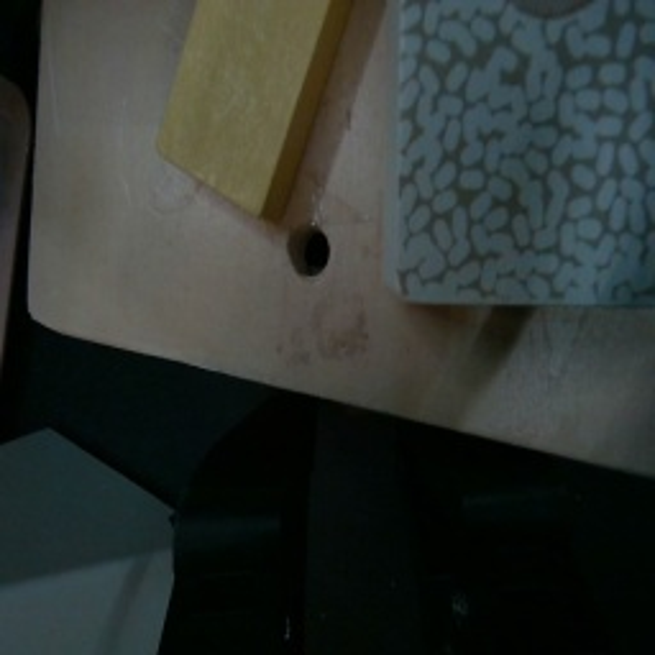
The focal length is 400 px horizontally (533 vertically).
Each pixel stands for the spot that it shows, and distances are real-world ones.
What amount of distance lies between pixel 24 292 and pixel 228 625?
21.6cm

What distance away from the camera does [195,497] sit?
0.074 metres

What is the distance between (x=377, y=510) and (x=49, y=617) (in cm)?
12.7

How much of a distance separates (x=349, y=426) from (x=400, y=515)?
0.116 ft

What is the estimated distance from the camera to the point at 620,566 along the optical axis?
14.8 cm

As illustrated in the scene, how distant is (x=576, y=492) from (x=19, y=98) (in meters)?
0.292

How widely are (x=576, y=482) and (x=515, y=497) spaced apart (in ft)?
0.342

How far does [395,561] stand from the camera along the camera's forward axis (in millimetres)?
170

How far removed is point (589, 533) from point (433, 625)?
0.090 meters

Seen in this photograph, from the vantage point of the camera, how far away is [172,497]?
195 millimetres

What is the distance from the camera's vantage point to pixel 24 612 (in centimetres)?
14.2

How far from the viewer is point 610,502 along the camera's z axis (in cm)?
14.9

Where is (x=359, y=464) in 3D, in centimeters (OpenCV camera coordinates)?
(1.3, 4.5, 17.4)

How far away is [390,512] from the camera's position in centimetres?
17.0

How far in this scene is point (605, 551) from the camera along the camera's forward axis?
0.150 meters

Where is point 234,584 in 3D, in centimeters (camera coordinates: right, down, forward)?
(-1.7, 3.4, 7.0)

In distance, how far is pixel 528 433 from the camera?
0.072m

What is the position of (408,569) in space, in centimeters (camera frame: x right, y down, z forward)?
(3.3, 7.7, 16.8)
